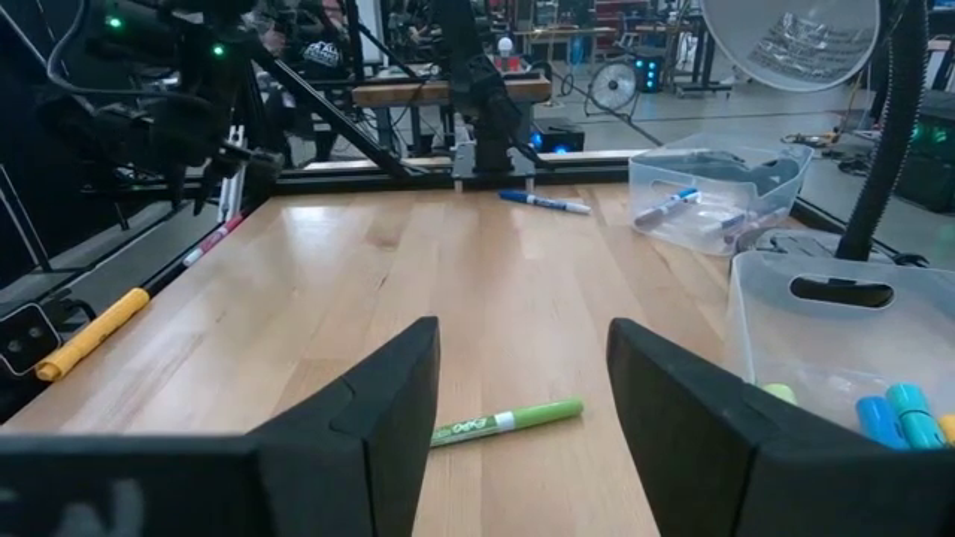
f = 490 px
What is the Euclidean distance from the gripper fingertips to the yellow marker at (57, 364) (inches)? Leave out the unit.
17.1
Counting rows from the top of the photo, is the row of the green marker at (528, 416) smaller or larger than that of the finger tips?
larger
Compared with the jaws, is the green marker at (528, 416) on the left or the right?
right
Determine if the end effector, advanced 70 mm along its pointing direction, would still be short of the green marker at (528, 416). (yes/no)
yes
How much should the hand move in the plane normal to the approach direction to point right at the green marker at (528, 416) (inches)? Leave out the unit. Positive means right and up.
(0.9, -5.5)
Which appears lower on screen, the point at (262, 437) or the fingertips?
the point at (262, 437)
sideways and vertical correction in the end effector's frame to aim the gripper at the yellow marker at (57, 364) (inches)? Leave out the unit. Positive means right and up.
(-13.4, -5.8)
